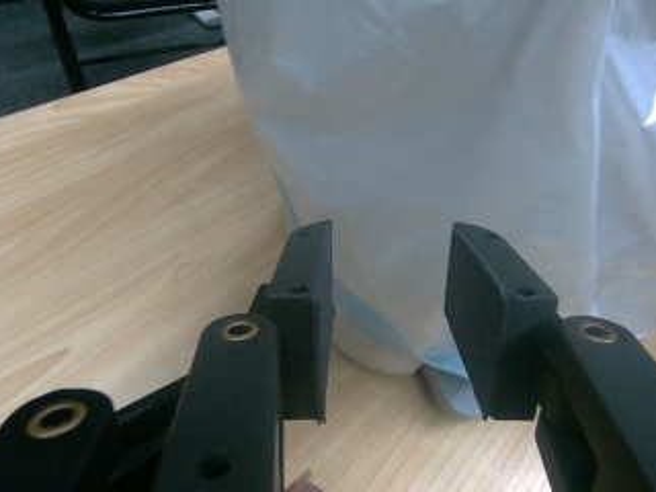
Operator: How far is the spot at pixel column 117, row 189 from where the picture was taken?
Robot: The depth is 0.306 m.
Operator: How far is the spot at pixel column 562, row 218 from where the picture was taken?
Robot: The depth is 0.094 m.
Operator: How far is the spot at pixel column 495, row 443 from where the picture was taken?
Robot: The depth is 0.233 m.
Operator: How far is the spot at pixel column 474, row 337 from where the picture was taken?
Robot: The depth is 0.086 m.
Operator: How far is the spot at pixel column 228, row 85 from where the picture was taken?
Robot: The depth is 0.392 m.
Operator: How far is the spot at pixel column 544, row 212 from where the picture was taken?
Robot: The depth is 0.095 m.
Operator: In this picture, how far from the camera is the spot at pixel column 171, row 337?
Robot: Around 0.248 m.
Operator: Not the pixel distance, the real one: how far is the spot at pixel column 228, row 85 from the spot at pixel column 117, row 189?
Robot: approx 0.145 m
